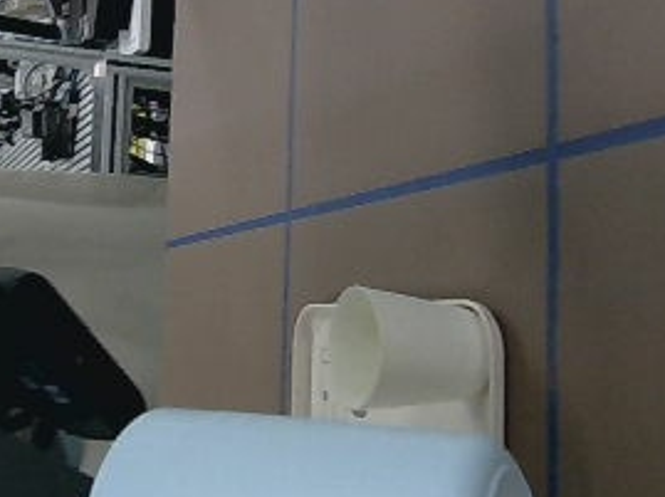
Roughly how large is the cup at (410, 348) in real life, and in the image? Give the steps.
True span ≈ 10.2 cm
Edges: (327, 348), (488, 348)
Apparent span = 488 - 327 = 161 px
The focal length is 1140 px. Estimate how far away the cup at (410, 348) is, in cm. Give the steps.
Distance from the camera = focal length × true span / apparent span = 1140 × 10.2 / 161 = 72.2 cm
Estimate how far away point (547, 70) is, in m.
0.686
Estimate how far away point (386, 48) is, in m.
0.891
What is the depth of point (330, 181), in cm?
97.2
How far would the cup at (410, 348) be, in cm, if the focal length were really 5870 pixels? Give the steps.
Distance from the camera = focal length × true span / apparent span = 5870 × 10.2 / 161 = 371.9 cm
